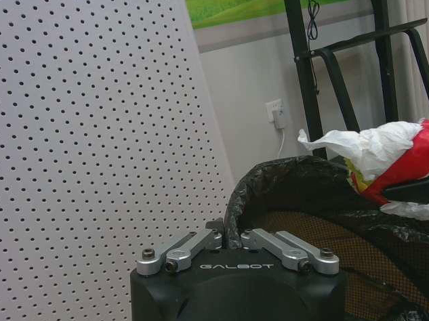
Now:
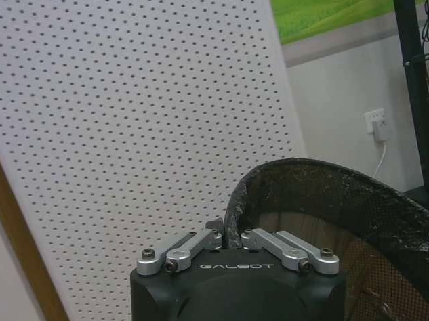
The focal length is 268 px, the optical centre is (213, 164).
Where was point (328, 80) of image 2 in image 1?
[233, 70]
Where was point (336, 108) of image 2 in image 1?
[241, 97]
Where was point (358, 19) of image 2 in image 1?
[256, 15]
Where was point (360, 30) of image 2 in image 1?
[259, 25]
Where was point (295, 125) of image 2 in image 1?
[209, 101]
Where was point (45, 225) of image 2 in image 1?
out of view
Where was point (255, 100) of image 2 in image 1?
[165, 70]
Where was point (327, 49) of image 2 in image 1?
[230, 39]
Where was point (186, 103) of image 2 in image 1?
[80, 69]
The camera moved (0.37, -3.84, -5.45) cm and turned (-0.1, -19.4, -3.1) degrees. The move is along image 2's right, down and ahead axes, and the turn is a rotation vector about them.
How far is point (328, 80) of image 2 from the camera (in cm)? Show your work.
Same point in image 1: (233, 70)
Lens distortion: small
Without the rotation = (233, 70) rotated by (0.1, 19.4, 3.1) degrees = (336, 65)
Disparity in y = 65 − 80 = -15 px
Pixels from centre = 65 − 164 = -99 px
Depth = (focal length × move down − pixels from centre × move ahead) / disparity = (268 × (-3.84) − (-99) × (-5.45)) / (-15) = (-1029.12 − 539.55) / (-15) = -1568.67 / (-15) = 104.6 cm
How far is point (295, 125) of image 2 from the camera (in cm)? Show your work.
Same point in image 1: (209, 101)
Lens distortion: small
Without the rotation = (209, 101) rotated by (0.1, 19.4, 3.1) degrees = (307, 99)
Disparity in y = 99 − 125 = -26 px
Pixels from centre = 99 − 164 = -65 px
Depth = (focal length × move down − pixels from centre × move ahead) / disparity = (268 × (-3.84) − (-65) × (-5.45)) / (-26) = (-1029.12 − 354.25) / (-26) = -1383.37 / (-26) = 53.2 cm
